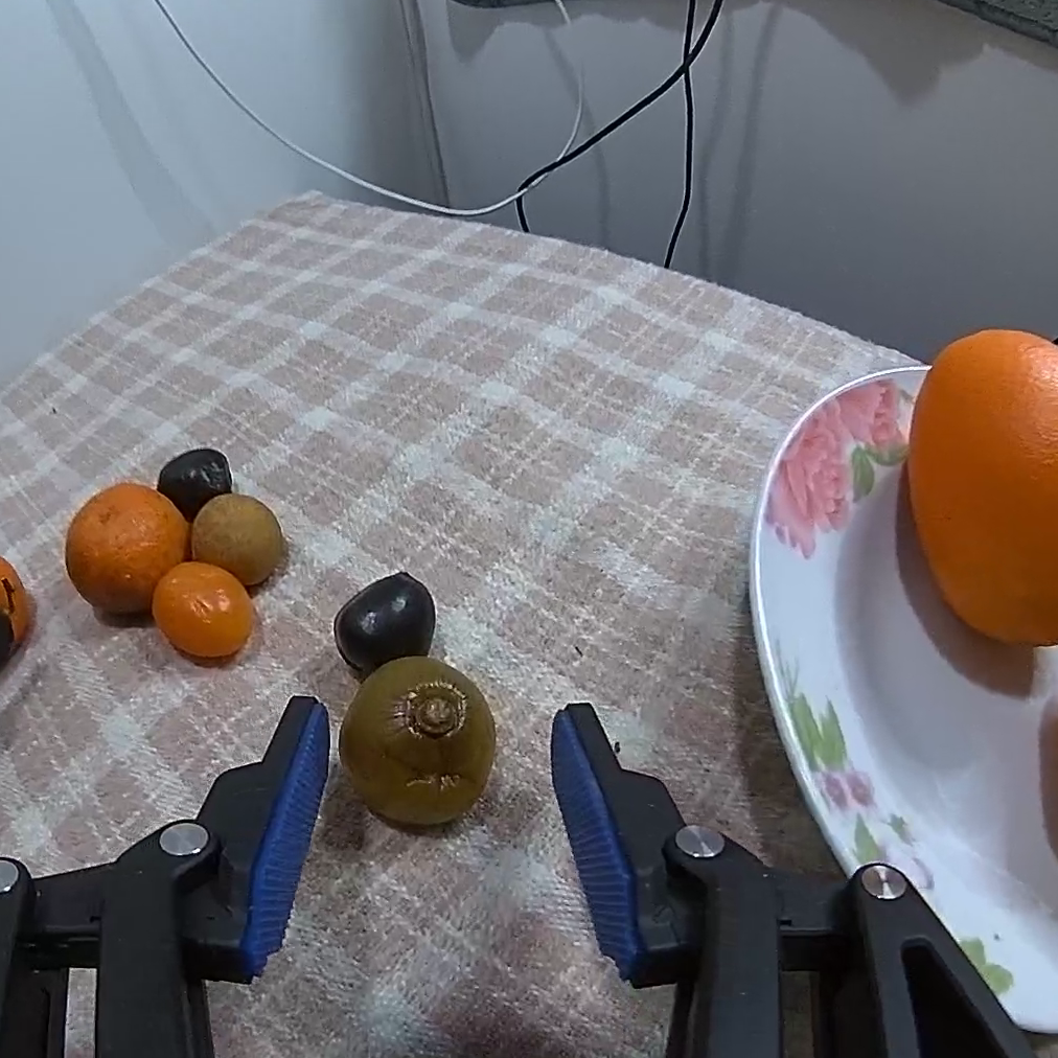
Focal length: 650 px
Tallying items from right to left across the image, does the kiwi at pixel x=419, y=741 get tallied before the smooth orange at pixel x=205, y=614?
yes
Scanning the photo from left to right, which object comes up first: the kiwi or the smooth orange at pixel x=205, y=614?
the smooth orange
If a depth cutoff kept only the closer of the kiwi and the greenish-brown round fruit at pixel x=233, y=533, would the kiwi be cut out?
no
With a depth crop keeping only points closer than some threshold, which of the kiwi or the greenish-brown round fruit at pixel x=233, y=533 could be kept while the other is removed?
the kiwi
